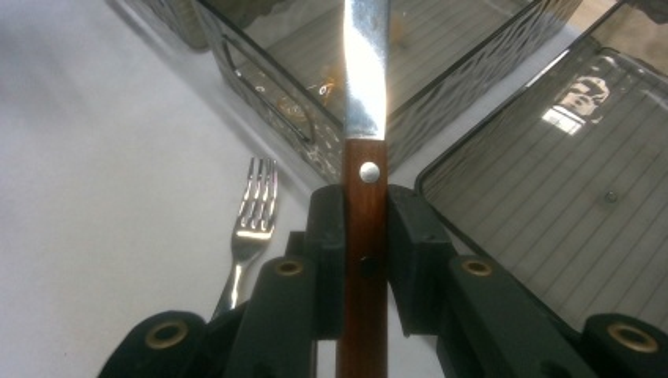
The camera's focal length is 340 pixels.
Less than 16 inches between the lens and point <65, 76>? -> yes
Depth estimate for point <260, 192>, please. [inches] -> 8.8
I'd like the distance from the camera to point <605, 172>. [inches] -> 9.0
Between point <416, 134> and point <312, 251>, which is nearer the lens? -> point <312, 251>
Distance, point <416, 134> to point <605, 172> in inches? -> 5.4
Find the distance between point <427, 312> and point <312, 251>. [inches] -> 1.1
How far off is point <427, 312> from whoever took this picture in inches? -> 2.8
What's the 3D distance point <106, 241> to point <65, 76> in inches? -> 6.0
